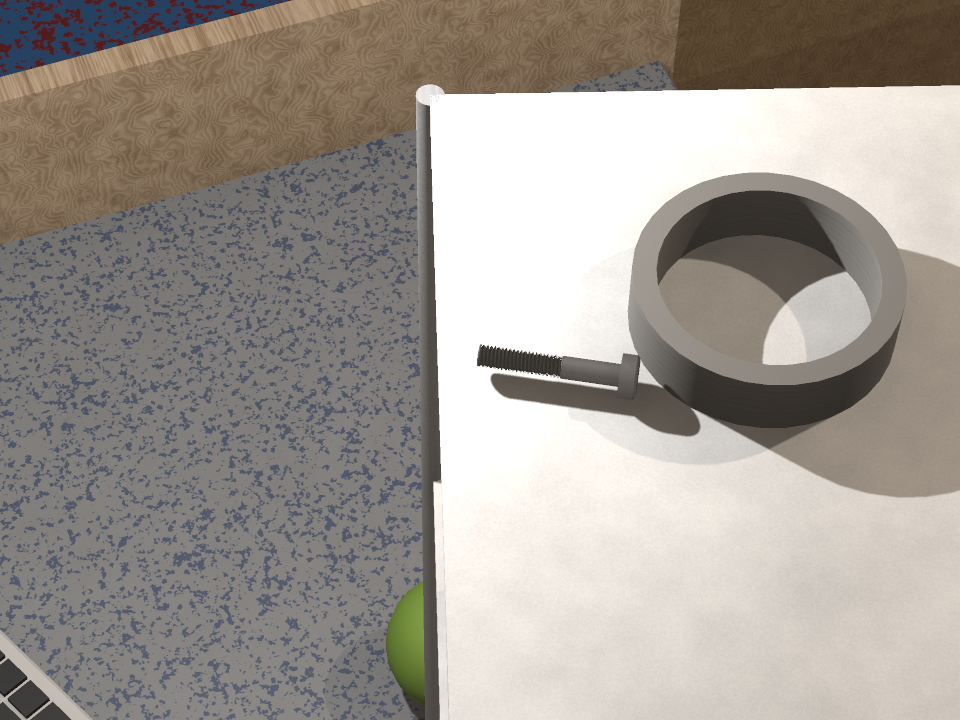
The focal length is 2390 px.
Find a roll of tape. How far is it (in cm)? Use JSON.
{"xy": [791, 220], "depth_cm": 83.7}
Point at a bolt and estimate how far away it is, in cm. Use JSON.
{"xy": [567, 368], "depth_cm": 79.6}
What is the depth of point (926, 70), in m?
2.46
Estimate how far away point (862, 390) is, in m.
0.80
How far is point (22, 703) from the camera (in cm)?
128.9
